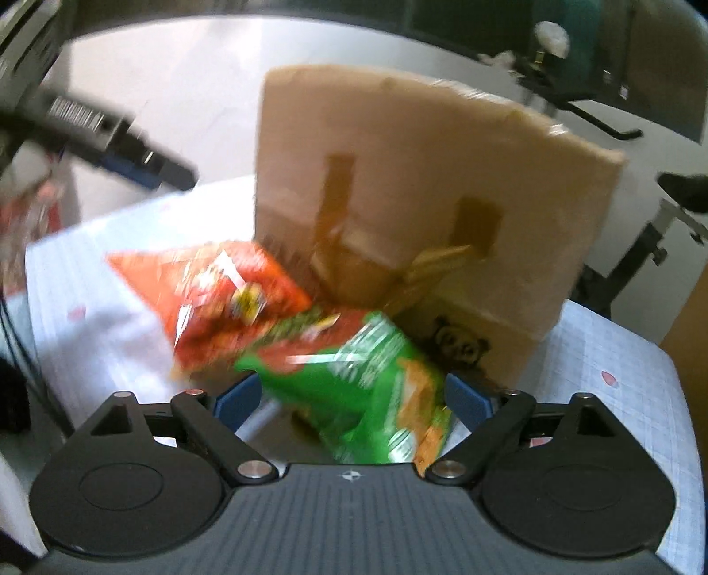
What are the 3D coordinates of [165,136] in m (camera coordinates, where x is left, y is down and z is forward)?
(0.692, -0.579, 1.005)

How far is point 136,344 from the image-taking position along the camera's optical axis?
255 mm

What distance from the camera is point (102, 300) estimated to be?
293 millimetres

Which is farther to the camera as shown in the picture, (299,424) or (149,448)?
(299,424)

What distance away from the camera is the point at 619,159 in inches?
5.12

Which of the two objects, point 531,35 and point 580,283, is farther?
point 531,35

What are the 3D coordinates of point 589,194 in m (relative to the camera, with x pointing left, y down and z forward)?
(-0.136, -0.055, 0.147)

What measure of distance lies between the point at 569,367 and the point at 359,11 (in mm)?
1492

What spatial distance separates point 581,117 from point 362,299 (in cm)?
142.0

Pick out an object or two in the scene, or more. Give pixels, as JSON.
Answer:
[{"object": "green snack bag", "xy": [367, 389]}]

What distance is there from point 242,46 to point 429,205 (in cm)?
117.2

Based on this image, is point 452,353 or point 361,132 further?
point 452,353

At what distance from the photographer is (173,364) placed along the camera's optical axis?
9.62 inches

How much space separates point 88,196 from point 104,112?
50.99 inches

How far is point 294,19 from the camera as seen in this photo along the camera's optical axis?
90.3cm

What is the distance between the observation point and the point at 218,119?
1043 millimetres

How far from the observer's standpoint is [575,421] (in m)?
0.065

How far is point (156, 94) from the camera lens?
0.905m
